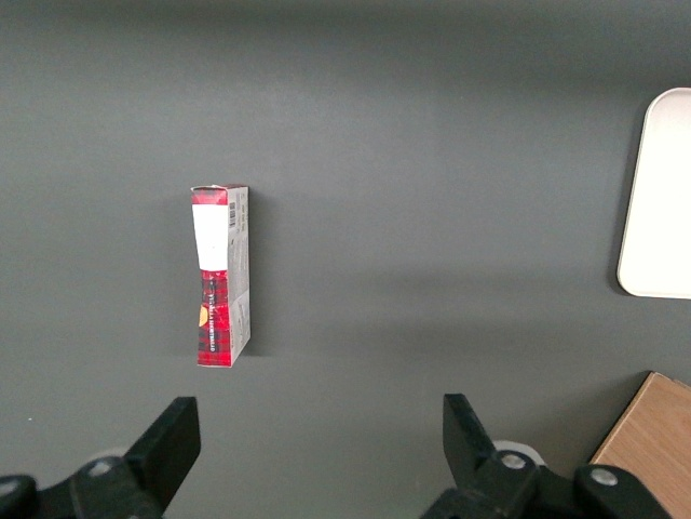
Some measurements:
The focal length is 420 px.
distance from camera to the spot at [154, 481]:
11.0cm
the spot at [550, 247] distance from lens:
53.5cm
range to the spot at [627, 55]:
48.9cm
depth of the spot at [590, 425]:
58.7cm
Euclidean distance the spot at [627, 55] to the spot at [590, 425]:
48.2cm
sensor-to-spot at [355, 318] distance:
55.3cm
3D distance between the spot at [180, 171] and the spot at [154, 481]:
46.1cm
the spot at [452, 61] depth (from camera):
48.8cm
